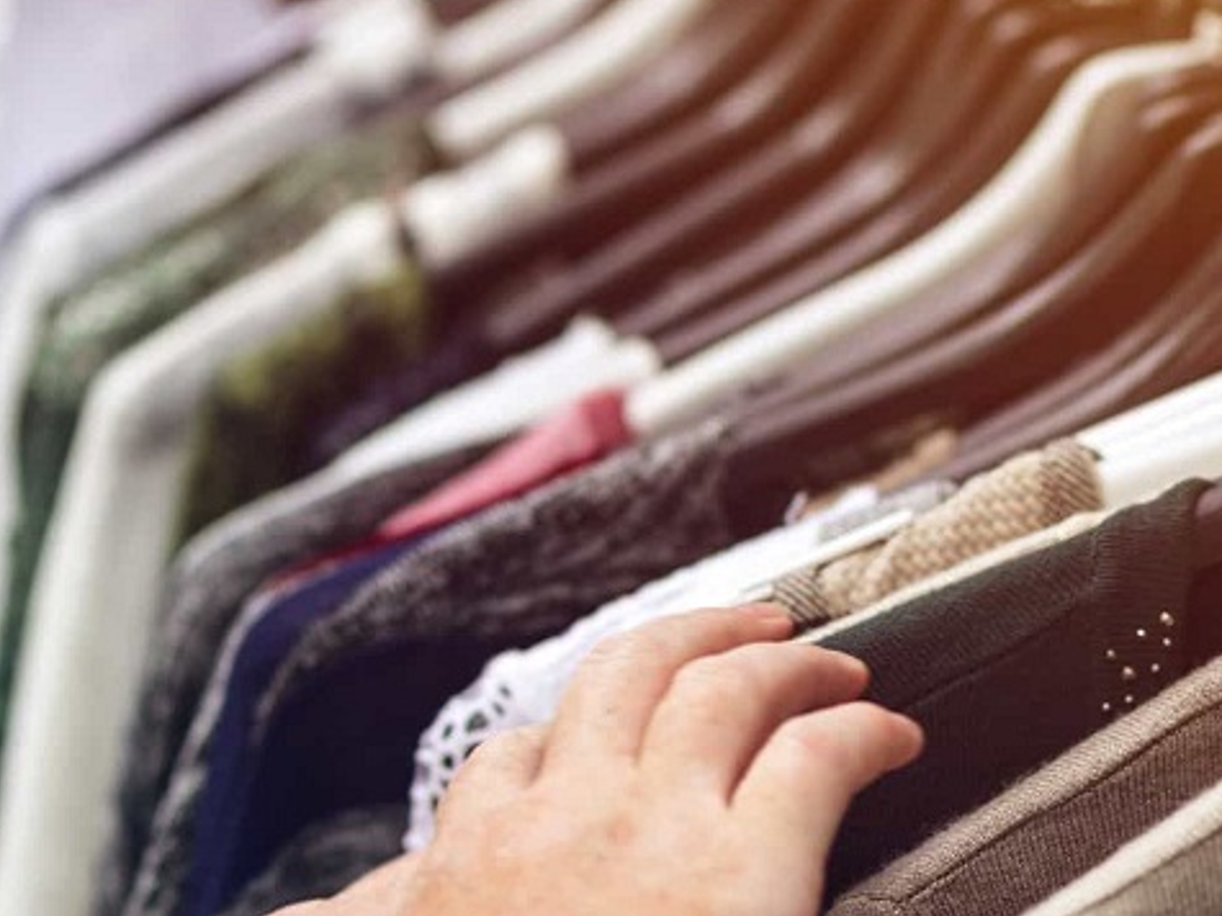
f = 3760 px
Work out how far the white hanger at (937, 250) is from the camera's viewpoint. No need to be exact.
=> 1.14 metres
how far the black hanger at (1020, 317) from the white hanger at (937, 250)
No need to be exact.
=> 0.09 metres
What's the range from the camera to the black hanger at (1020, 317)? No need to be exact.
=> 1.06 metres
